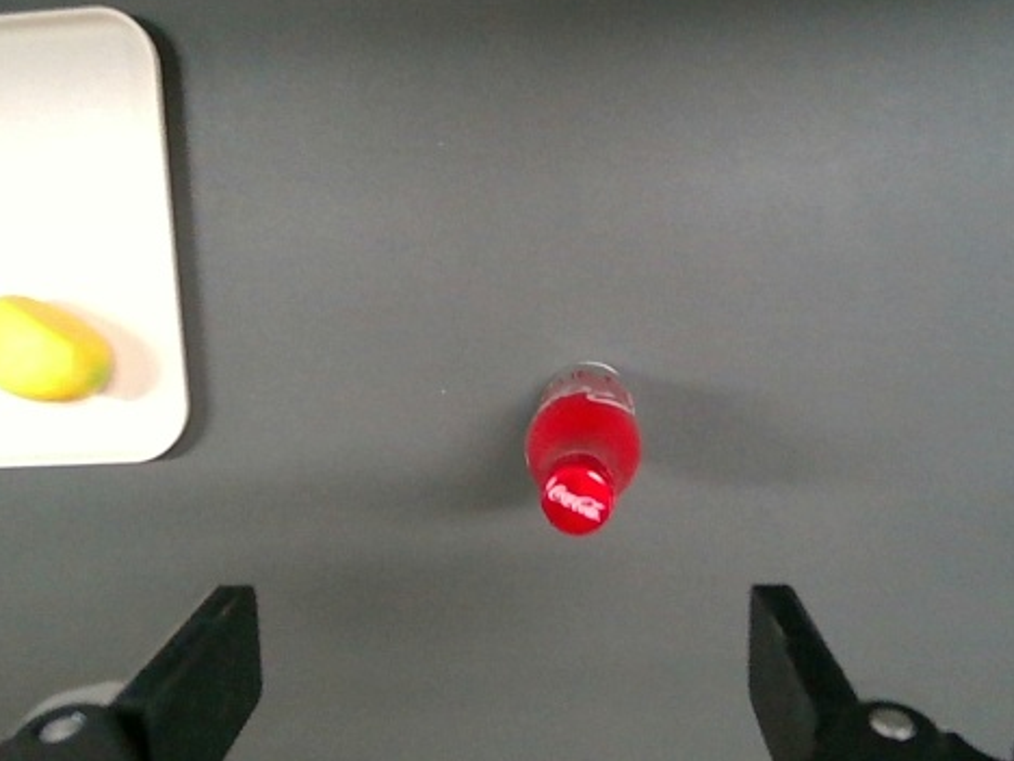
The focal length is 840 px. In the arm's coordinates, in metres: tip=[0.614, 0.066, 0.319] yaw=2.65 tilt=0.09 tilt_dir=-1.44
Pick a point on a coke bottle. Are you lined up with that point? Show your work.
Coke bottle: pixel (583, 432)
Spot straight below the gripper: (553, 409)
Error right in the picture: about 0.014 m
Error up in the picture: about -0.004 m
Picture right, in the arm's axes = (cos(yaw), sin(yaw)) = (cos(2.65), sin(2.65)) = (-0.882, 0.472)
Picture up, in the arm's axes = (-sin(yaw), cos(yaw)) = (-0.472, -0.882)
Move = error right * picture right + error up * picture up = 0.014 * (-0.882, 0.472) + (-0.004) * (-0.472, -0.882) = (-0.010, 0.010) m
Goal = tip + move = (0.614, 0.066) + (-0.010, 0.010) = (0.604, 0.076) m
Distance to move = sqrt((-0.010)^2 + 0.010^2) = 0.014 m
Lined up (within 0.02 m)? 0.014 < 0.02, so yes
